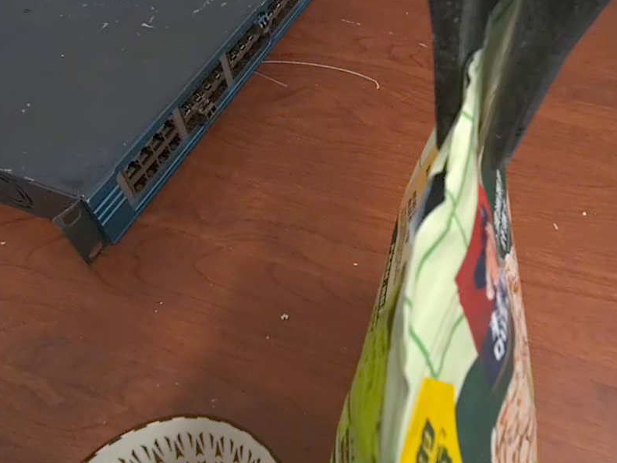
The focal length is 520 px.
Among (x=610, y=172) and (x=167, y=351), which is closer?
(x=167, y=351)

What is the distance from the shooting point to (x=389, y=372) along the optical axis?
85mm

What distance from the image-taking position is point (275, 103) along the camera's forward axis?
0.457 meters

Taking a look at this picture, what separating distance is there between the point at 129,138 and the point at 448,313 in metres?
0.332

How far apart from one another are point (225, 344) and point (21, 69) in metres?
0.272

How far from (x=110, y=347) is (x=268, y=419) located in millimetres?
110

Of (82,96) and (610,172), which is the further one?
(82,96)

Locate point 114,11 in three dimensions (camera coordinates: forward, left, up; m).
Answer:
(0.483, 0.162, 0.179)

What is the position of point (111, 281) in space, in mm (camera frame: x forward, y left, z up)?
(372, 125, -30)

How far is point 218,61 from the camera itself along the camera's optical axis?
0.438 metres

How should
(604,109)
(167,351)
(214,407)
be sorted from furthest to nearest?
1. (604,109)
2. (167,351)
3. (214,407)

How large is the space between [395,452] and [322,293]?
0.266 meters

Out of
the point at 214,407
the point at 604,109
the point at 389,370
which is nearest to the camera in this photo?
the point at 389,370

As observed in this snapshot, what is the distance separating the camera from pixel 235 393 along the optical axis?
1.035ft

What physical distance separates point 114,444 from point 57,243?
7.26 inches

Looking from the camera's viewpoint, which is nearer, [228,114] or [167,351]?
[167,351]

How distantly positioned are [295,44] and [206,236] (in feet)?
0.702

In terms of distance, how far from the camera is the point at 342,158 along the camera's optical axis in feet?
1.345

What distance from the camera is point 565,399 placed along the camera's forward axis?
284mm

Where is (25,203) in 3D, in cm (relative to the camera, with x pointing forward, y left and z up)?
(40.7, 19.4, 1.9)

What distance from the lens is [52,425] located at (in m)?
0.321

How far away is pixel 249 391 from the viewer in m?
0.314

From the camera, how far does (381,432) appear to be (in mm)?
82
